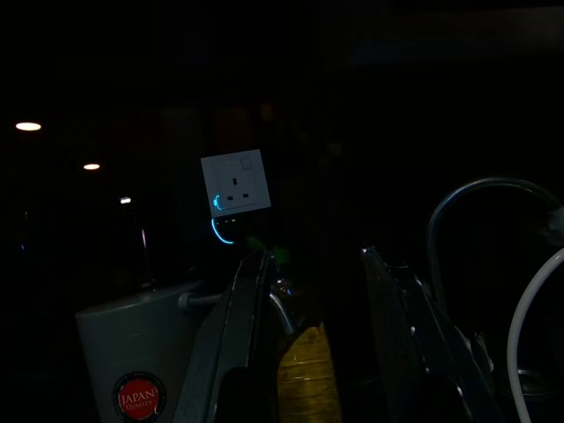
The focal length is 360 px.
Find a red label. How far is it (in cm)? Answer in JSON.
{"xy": [137, 394], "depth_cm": 32.2}
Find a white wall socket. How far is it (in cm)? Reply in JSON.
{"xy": [233, 176], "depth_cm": 49.8}
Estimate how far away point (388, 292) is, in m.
0.09
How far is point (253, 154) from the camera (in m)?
0.51
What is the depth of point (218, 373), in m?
0.06
